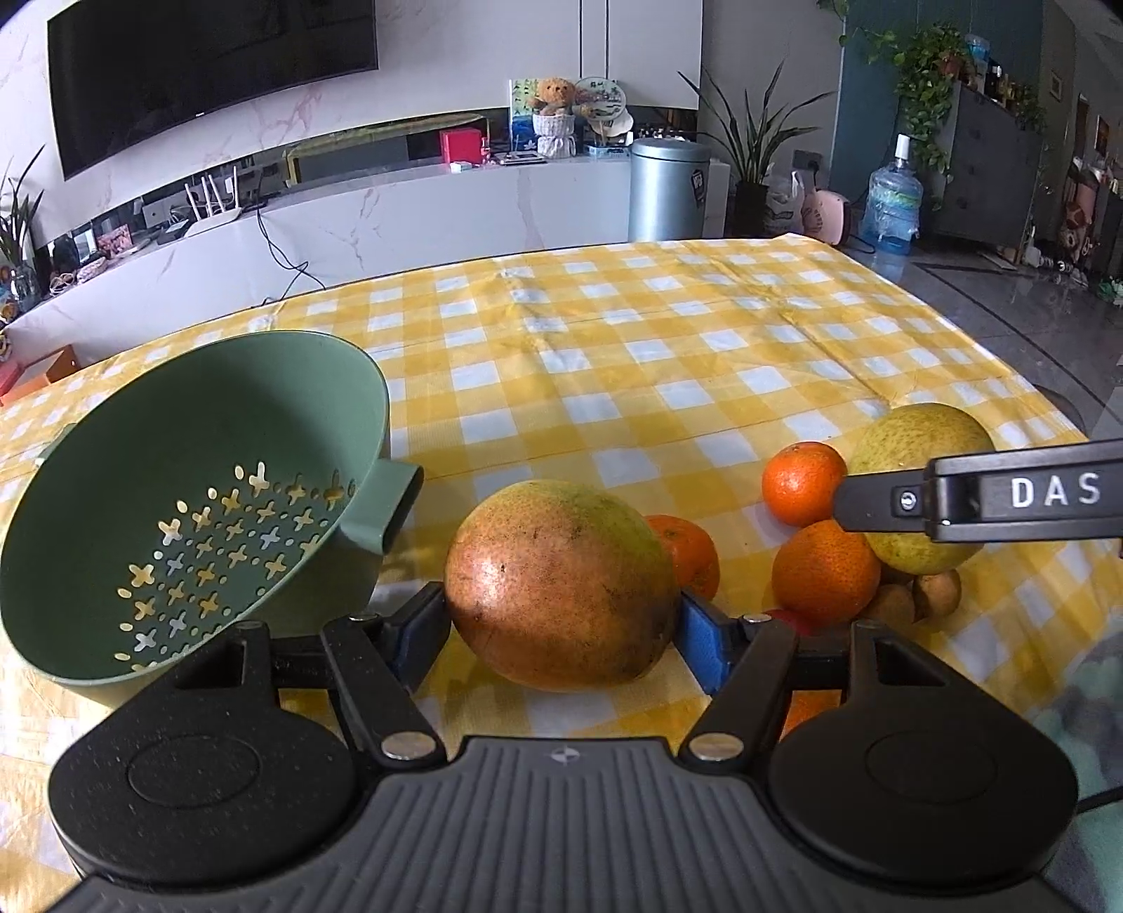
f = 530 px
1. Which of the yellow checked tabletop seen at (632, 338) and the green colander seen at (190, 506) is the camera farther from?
The yellow checked tabletop.
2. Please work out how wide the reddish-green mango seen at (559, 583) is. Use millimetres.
Roughly 62 millimetres.
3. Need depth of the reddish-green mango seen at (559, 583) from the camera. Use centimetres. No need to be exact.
Approximately 12 centimetres.
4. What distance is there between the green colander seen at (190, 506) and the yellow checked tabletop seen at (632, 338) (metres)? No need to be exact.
0.32 metres
